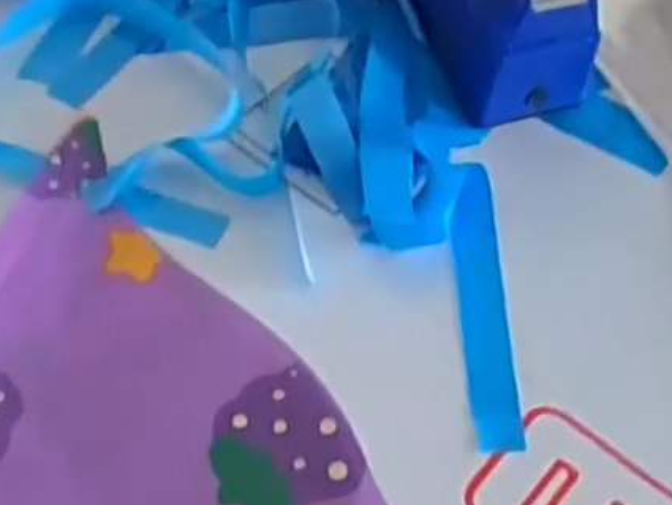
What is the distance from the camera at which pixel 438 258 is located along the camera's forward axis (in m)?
0.582

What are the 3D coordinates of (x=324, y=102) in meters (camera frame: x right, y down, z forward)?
(-0.006, -0.083, 0.616)

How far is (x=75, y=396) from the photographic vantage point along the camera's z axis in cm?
53.7

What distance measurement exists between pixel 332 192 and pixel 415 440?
145 mm

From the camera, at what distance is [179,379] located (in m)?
0.544

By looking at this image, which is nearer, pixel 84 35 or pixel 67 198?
pixel 67 198

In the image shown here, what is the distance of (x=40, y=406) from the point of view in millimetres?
533

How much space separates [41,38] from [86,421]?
25.9 centimetres

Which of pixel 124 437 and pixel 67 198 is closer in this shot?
pixel 124 437

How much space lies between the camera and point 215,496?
0.511 meters

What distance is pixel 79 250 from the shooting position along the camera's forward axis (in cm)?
58.3

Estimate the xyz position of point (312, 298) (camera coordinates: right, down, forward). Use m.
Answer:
(-0.012, 0.023, 0.573)

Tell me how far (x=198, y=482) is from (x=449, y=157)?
0.229 meters

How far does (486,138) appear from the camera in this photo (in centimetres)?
64.4

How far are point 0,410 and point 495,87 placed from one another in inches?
12.09

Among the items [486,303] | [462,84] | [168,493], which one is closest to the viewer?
[168,493]

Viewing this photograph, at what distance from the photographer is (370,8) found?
2.218 ft

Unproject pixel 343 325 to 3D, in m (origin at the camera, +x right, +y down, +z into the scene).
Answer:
(0.004, 0.036, 0.565)

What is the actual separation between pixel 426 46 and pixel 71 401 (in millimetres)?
293

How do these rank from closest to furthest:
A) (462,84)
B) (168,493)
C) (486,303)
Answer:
(168,493), (486,303), (462,84)

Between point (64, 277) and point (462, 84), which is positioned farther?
point (462, 84)

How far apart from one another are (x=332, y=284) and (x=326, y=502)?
0.118 metres

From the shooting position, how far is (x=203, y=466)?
1.706ft
